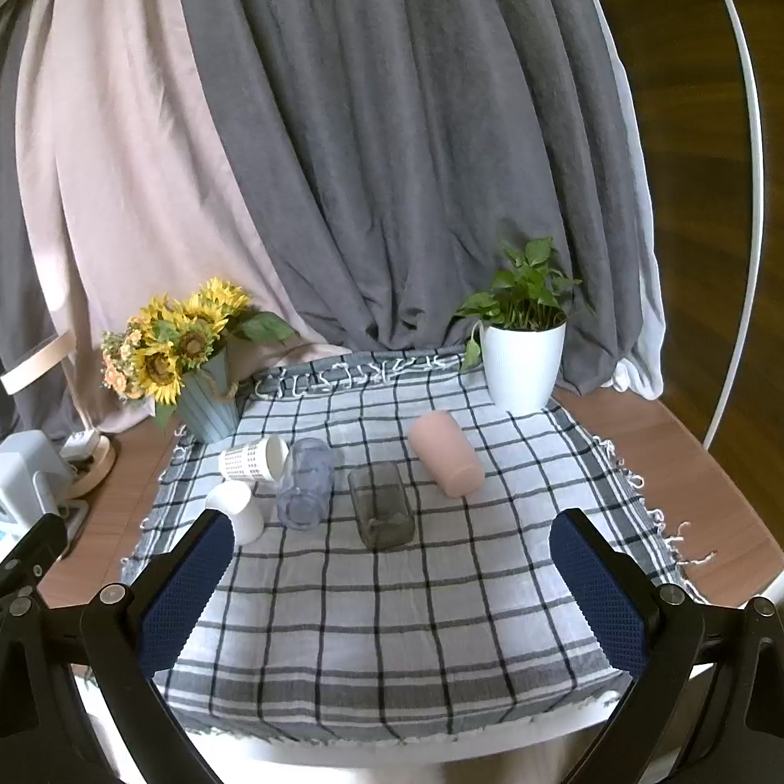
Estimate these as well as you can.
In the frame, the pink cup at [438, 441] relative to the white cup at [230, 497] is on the right.
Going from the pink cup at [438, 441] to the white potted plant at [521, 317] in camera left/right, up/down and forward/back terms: 13.7 cm to the right, 17.9 cm up and 5.7 cm forward.
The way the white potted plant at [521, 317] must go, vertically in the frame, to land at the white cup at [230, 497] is down.
